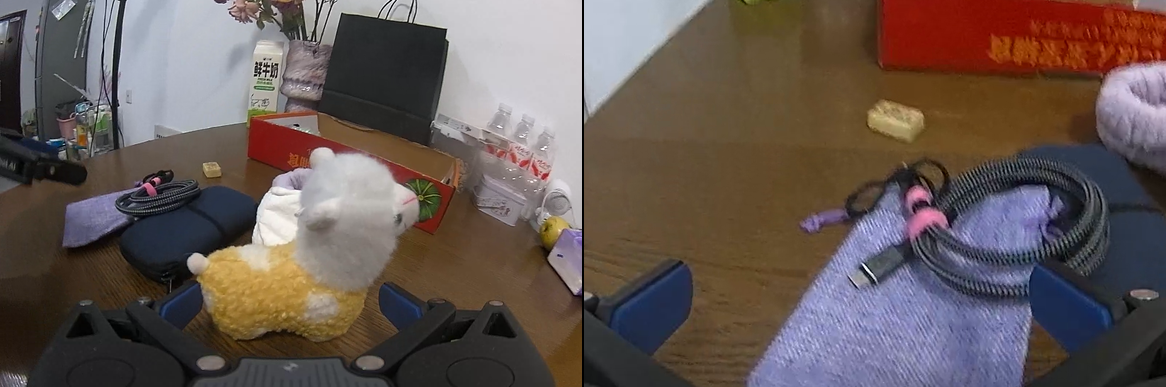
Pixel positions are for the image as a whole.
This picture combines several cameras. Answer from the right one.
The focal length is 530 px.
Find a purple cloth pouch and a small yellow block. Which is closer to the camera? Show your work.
Purple cloth pouch: at (900, 313), depth: about 21.4 cm
Small yellow block: at (897, 119), depth: about 33.8 cm
Comparison: 21.4 < 33.8
Closer: purple cloth pouch
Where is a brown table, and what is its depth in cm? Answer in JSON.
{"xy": [695, 115], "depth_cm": 36.7}
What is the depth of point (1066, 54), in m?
0.402
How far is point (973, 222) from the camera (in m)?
0.246
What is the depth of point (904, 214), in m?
0.253
